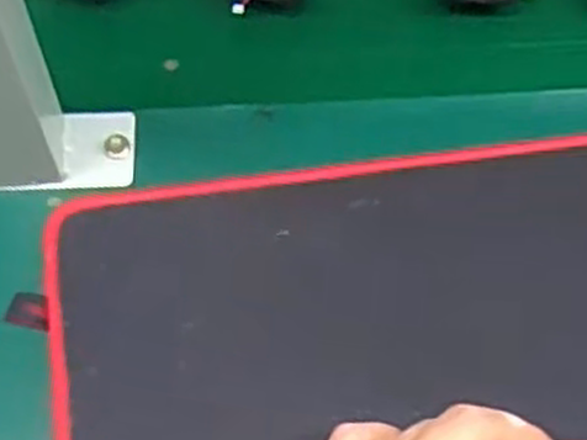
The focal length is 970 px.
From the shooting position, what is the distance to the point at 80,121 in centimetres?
45.4

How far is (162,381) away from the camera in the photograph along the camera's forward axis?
1.355 feet

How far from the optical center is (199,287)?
429 mm

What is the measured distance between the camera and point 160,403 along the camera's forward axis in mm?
410

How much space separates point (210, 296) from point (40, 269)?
0.251ft

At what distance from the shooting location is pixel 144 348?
41.4 centimetres

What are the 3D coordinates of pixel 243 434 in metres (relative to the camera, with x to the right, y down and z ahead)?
(-0.022, 0.095, 0.418)

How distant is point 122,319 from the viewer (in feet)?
1.366

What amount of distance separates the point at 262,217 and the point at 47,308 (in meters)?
0.104

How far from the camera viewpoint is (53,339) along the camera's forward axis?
409 mm

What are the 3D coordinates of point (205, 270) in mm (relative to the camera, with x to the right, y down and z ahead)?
(-39, 23, 432)

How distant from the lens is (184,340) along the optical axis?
1.382ft

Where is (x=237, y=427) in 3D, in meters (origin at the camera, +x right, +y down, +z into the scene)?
(-0.025, 0.091, 0.418)

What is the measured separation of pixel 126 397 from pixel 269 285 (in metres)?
0.081

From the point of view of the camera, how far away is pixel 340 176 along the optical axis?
451 mm
